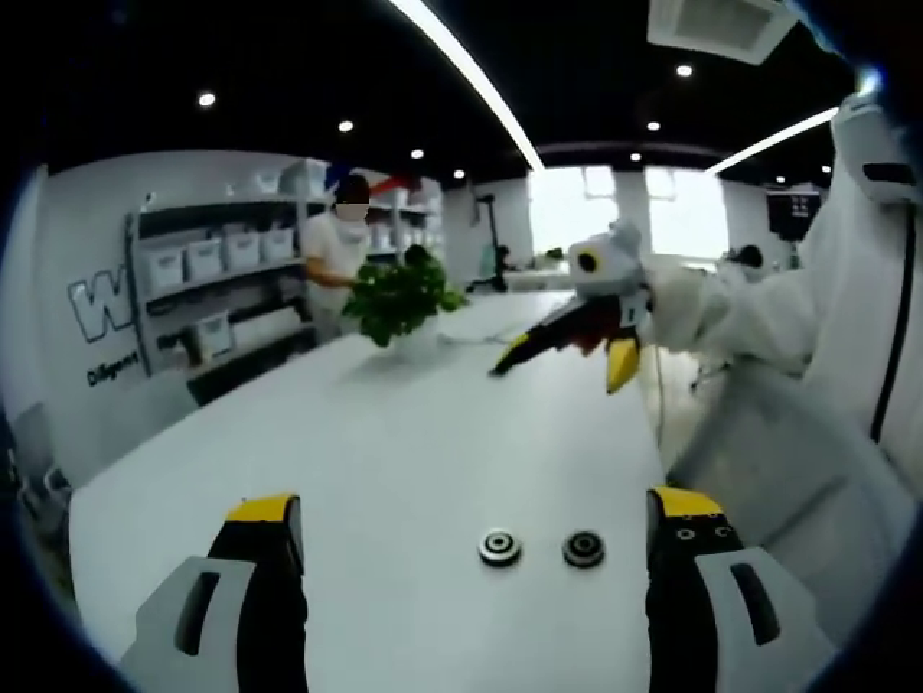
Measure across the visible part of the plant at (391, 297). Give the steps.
True span ~ 28.8 cm
Endpoints: (354, 317), (443, 270)
Span in pixels = sqrt((443 - 354)**2 + (317 - 270)**2) = 101 px
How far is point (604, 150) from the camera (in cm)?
403.6
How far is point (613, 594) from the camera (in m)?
0.20
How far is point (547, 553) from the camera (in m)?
0.26
